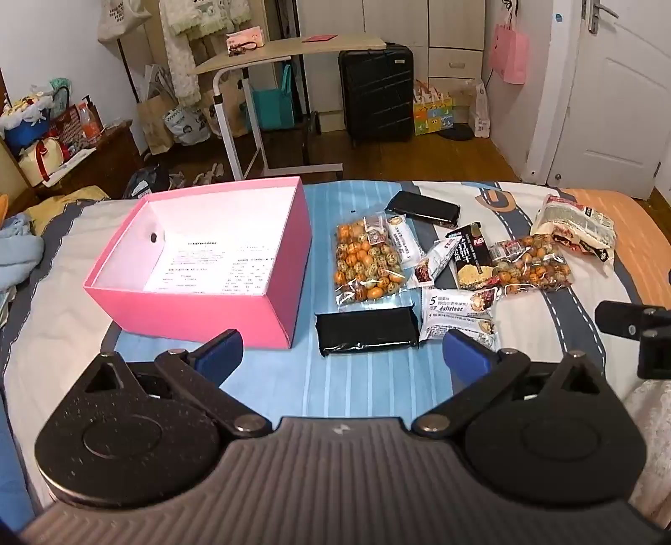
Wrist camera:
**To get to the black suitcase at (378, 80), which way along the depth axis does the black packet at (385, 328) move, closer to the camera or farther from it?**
farther

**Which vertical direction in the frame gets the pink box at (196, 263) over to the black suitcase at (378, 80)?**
up

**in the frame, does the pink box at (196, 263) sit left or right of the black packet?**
left

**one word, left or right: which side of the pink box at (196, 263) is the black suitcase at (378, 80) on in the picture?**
right

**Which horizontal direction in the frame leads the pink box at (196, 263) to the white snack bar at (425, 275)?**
right

